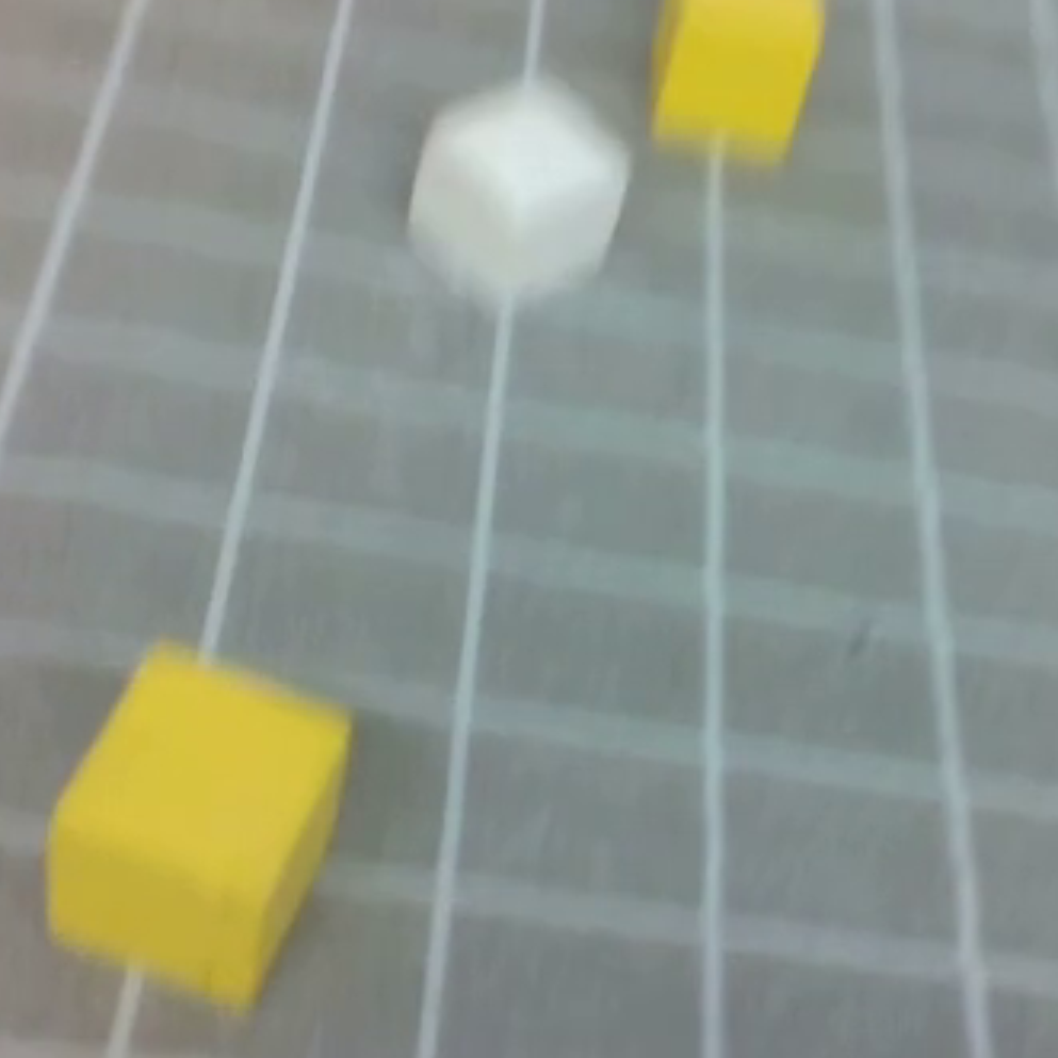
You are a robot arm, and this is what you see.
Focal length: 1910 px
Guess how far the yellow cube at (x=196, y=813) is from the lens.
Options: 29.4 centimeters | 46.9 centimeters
29.4 centimeters

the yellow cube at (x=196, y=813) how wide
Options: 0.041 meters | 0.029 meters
0.041 meters

